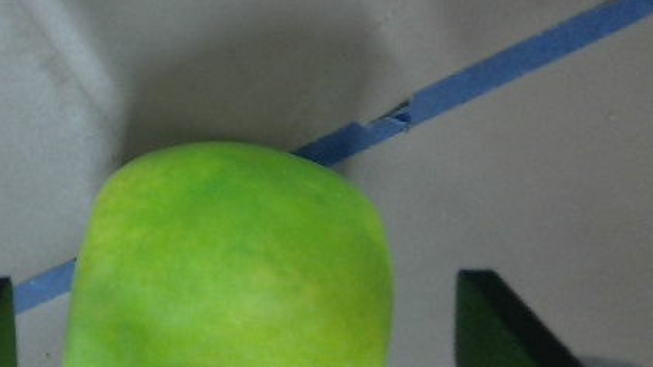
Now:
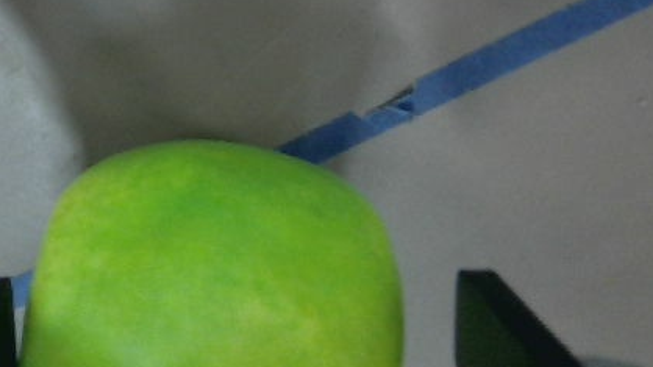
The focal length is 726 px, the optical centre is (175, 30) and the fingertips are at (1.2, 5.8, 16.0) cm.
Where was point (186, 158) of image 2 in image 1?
[211, 154]
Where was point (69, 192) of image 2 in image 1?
[110, 182]
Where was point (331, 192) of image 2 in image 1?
[334, 186]
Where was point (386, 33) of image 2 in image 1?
[385, 53]
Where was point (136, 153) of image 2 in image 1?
[168, 150]
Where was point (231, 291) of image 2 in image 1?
[246, 260]
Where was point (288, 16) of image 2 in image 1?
[300, 38]
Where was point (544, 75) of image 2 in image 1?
[524, 92]
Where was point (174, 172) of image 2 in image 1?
[200, 164]
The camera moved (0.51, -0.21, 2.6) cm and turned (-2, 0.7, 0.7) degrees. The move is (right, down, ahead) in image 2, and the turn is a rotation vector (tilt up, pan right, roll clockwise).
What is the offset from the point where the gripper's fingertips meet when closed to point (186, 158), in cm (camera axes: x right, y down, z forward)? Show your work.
In image 1: (211, 154)
Lens distortion: small
Without the rotation = (211, 154) rotated by (2, -0.7, -0.7) degrees = (203, 128)
Parallax in y = 128 - 158 = -30 px
Pixels from centre = 128 - 30 = 98 px
Depth = (focal length * move down - pixels from centre * move ahead) / parallax = (726 * (-0.21) - 98 * 2.6) / (-30) = (-152.46 - 254.8) / (-30) = -407.26 / (-30) = 13.6 cm
Right of the camera = (x - centre x) * depth / focal length = (186 - 175) * 13.6 / 726 = 0.2 cm
Down from the camera = (y - centre y) * depth / focal length = (158 - 30) * 13.6 / 726 = 2.4 cm
From the fingertips = (right, down, depth) - fingertips = (0.2, 2.4, 13.6) - (1.2, 5.8, 16.0) = (-1.0, -3.4, -2.4) cm
Is that point where the fingertips would close? no
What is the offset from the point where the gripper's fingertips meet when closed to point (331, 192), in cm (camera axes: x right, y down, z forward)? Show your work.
In image 1: (334, 186)
Lens distortion: small
Without the rotation = (334, 186) rotated by (2, -0.7, -0.7) degrees = (325, 157)
Parallax in y = 157 - 192 = -35 px
Pixels from centre = 157 - 30 = 127 px
Depth = (focal length * move down - pixels from centre * move ahead) / parallax = (726 * (-0.21) - 127 * 2.6) / (-35) = (-152.46 - 330.2) / (-35) = -482.66 / (-35) = 13.8 cm
Right of the camera = (x - centre x) * depth / focal length = (331 - 175) * 13.8 / 726 = 3.0 cm
Down from the camera = (y - centre y) * depth / focal length = (192 - 30) * 13.8 / 726 = 3.1 cm
From the fingertips = (right, down, depth) - fingertips = (3.0, 3.1, 13.8) - (1.2, 5.8, 16.0) = (1.8, -2.7, -2.2) cm
Is that point where the fingertips would close? no
